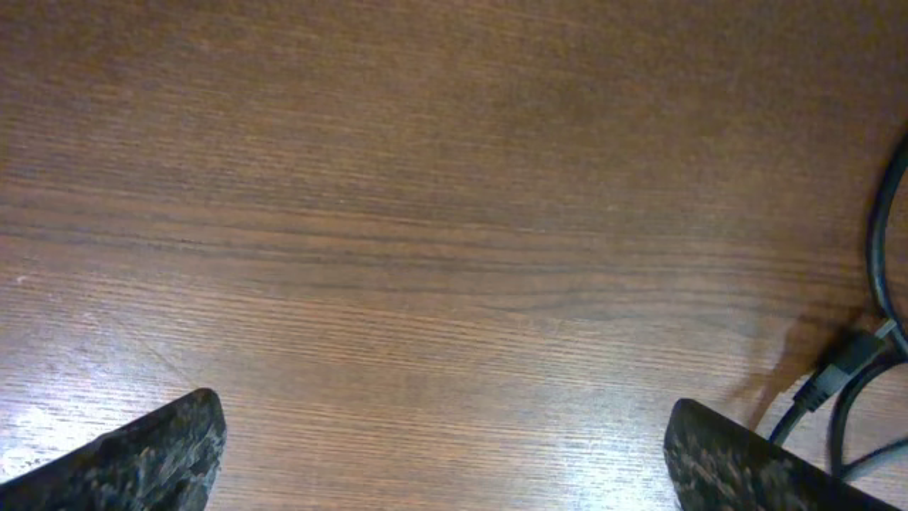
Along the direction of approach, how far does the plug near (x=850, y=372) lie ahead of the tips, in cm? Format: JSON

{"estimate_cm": 9.5}

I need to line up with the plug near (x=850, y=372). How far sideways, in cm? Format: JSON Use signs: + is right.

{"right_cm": 18.3}

